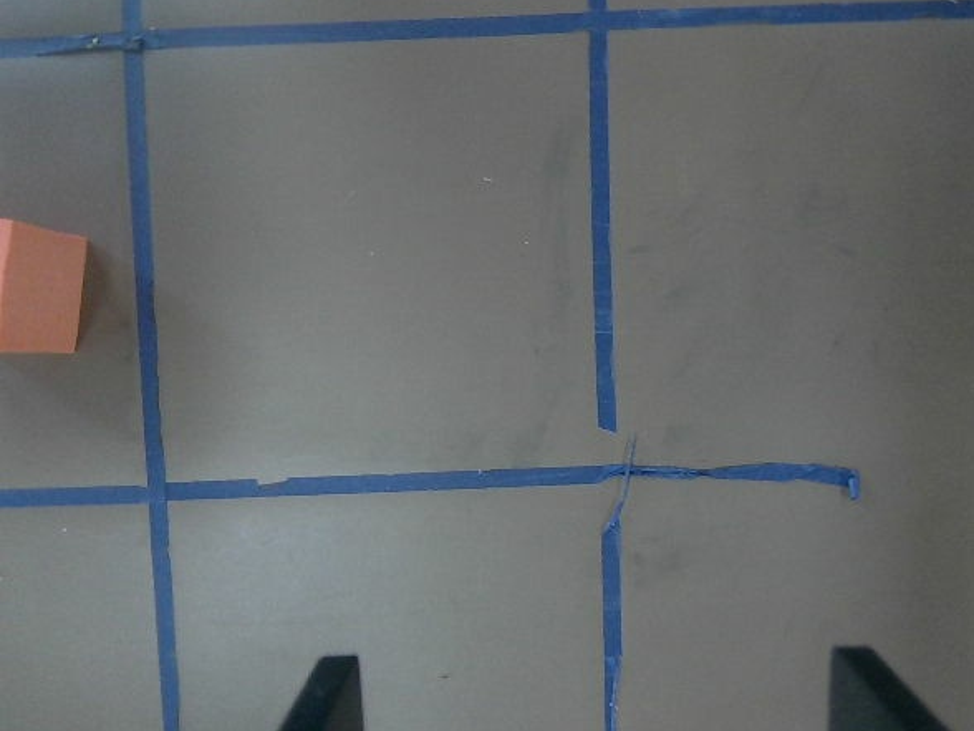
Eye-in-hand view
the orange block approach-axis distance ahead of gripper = 222 millimeters
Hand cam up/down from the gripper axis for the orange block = up
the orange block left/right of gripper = left
